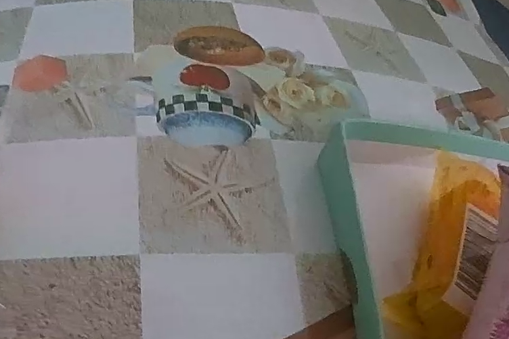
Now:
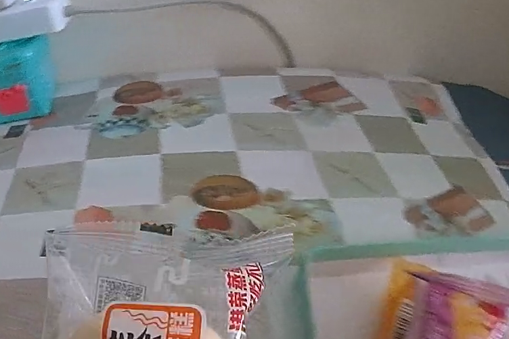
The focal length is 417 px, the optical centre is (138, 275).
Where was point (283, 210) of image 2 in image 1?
[295, 73]
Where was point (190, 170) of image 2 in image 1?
[172, 18]
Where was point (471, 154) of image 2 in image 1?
[496, 61]
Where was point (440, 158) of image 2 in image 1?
[466, 55]
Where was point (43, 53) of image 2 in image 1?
out of view
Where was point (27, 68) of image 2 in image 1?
out of view
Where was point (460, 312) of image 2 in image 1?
out of view
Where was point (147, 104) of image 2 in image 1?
out of view
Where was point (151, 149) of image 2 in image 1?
out of view
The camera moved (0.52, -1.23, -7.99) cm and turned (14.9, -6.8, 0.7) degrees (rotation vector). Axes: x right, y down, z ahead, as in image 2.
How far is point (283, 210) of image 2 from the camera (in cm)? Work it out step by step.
In image 1: (295, 73)
Lens distortion: too large to triangulate
Depth ~ 29.9 cm
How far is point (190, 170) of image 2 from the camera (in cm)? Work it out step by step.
In image 1: (172, 18)
Lens distortion: too large to triangulate
Depth ~ 33.4 cm
